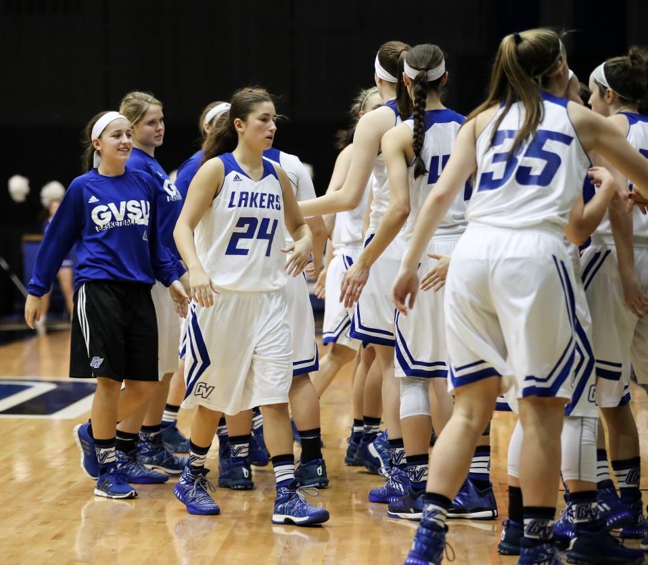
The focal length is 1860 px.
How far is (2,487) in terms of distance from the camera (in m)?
8.14

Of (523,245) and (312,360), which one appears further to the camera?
(312,360)

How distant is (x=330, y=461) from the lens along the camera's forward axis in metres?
9.26

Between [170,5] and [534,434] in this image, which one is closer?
[534,434]

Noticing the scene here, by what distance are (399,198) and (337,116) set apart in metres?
18.6

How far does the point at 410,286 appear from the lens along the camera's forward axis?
18.0 feet

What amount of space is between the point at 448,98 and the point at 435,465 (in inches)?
720

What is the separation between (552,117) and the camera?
518 cm

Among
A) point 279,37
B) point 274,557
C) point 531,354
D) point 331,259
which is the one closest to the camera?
point 531,354

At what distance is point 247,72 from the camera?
81.6 ft

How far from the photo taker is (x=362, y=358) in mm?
9867

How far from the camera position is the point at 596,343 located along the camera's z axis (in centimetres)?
622

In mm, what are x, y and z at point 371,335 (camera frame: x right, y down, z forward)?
(201, 223, 7860)

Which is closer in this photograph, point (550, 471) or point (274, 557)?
point (550, 471)

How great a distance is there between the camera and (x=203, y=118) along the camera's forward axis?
9656 millimetres

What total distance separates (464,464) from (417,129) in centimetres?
178

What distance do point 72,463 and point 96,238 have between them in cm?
157

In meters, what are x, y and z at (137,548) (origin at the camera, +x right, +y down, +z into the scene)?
(-0.64, 0.91, 6.39)

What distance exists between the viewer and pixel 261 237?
7.32 m

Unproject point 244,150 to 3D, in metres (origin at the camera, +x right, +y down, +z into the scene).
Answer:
(-0.32, -0.53, 7.43)

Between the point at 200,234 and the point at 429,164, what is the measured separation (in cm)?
107

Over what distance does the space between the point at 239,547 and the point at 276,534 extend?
356 millimetres

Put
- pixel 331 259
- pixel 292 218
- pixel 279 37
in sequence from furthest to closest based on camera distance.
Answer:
pixel 279 37
pixel 331 259
pixel 292 218
